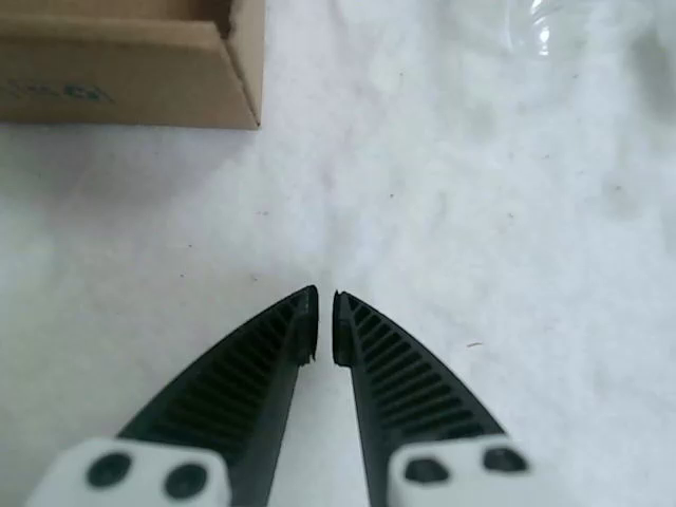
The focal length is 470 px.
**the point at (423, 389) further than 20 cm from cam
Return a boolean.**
false

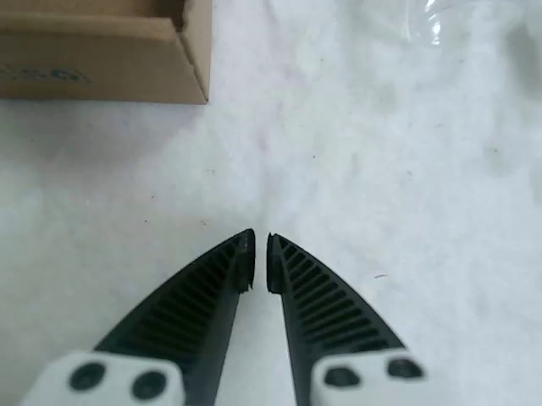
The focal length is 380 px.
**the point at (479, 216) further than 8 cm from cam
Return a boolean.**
true

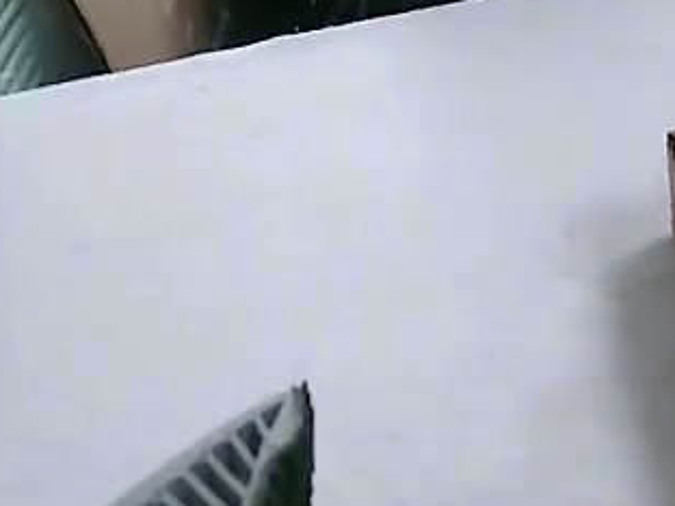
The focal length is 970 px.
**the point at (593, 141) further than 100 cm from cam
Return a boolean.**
false

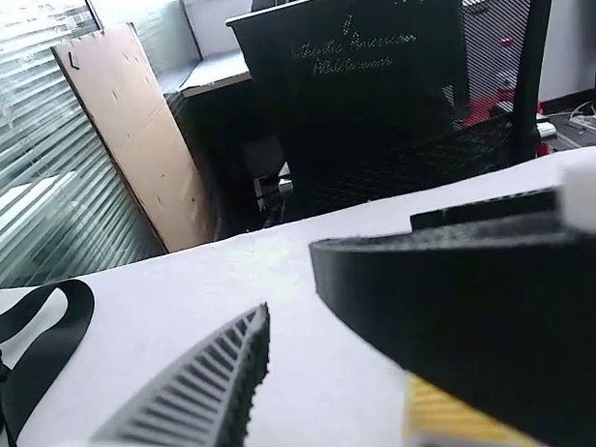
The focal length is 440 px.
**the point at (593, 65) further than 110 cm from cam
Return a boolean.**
true

